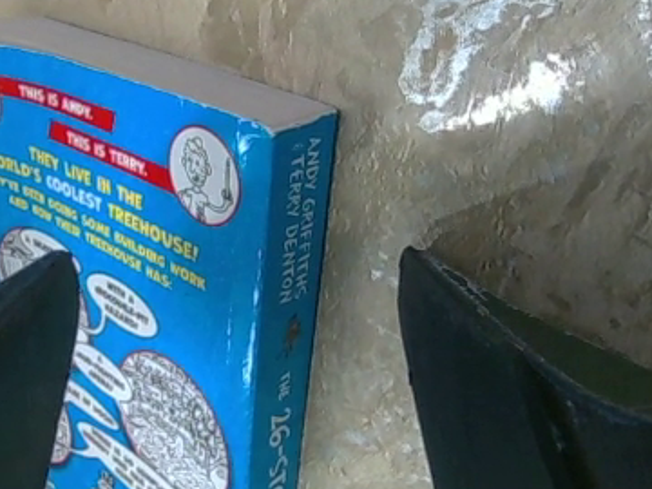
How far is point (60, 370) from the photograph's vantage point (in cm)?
13.0

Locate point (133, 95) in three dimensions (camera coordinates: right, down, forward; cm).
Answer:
(-4.5, -3.5, 16.1)

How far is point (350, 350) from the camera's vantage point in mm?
175

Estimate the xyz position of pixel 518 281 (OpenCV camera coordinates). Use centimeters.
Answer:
(3.6, 0.7, 14.0)

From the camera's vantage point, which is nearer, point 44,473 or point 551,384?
point 551,384

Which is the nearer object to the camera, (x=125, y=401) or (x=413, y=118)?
(x=413, y=118)

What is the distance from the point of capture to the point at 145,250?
6.97 inches

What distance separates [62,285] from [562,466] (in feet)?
0.299

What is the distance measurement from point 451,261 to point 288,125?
0.043 metres

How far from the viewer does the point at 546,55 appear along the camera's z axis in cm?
12.4

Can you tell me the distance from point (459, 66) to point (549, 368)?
0.067 m

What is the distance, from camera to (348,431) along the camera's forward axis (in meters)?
0.183

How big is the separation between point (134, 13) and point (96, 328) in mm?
91

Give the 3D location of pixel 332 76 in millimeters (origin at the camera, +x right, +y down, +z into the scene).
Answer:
(1, -37, 155)

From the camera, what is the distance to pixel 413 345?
13.9 centimetres

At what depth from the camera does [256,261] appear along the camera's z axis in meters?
0.154

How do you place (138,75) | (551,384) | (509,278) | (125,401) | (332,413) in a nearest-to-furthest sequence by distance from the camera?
(551,384) < (509,278) < (138,75) < (332,413) < (125,401)

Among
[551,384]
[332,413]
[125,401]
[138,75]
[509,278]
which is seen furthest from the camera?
[125,401]

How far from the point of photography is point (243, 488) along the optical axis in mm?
183

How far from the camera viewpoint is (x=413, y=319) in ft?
0.455

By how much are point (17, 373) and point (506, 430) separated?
0.070 metres

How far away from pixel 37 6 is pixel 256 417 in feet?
0.509

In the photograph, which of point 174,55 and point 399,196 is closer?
point 399,196
